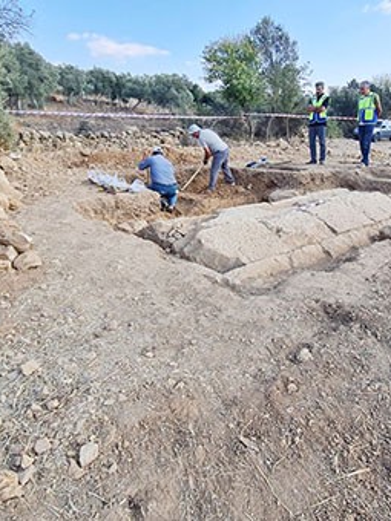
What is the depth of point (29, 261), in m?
3.06
